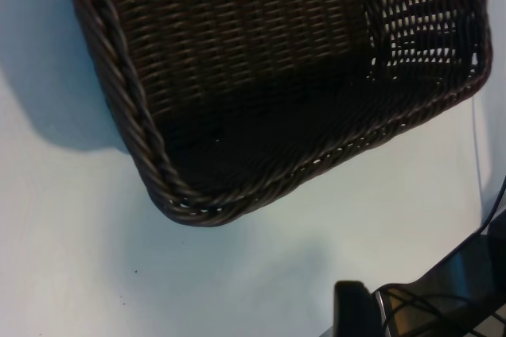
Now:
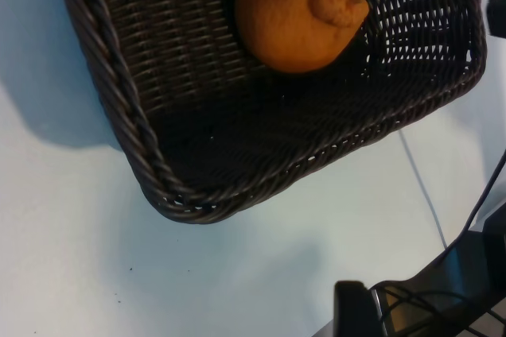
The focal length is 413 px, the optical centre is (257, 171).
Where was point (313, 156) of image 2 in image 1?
[319, 160]
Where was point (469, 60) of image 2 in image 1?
[475, 63]
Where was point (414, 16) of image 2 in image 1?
[420, 19]
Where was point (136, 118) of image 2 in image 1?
[143, 121]
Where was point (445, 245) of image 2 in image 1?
[450, 249]
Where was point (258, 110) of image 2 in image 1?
[264, 113]
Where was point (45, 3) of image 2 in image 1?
[53, 6]
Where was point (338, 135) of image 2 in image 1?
[343, 138]
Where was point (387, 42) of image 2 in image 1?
[393, 45]
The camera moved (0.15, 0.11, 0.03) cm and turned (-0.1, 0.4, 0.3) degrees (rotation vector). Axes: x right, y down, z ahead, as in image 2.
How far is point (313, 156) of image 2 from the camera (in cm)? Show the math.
In image 1: (319, 160)
Lens distortion: small
Corrected for the turn = (319, 160) rotated by (0.1, -0.4, -0.3) degrees = (316, 159)
Disparity in x = 316 − 313 = 3 px, too small to triangulate
Depth by eye ≈ 24.2 cm
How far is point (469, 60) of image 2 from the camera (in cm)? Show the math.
In image 1: (475, 63)
Lens distortion: small
Corrected for the turn = (475, 63) rotated by (0.1, -0.4, -0.3) degrees = (471, 61)
Disparity in x = 471 − 469 = 2 px, too small to triangulate
Depth by eye ≈ 30.4 cm
